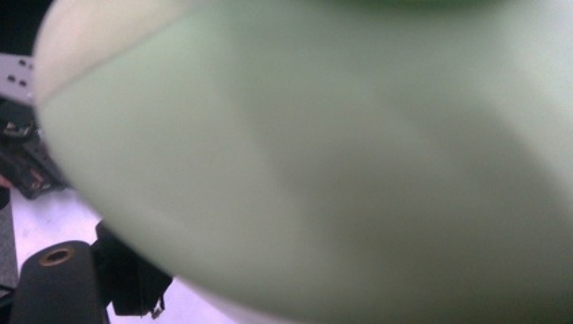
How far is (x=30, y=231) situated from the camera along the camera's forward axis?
11.36 inches

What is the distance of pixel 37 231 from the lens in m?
0.289

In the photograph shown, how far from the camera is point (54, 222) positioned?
0.295 m

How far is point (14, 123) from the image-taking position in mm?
265

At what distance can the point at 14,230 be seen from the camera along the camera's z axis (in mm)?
294

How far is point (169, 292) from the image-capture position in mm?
257

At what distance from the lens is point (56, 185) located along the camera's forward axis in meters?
0.272

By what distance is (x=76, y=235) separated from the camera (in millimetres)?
287
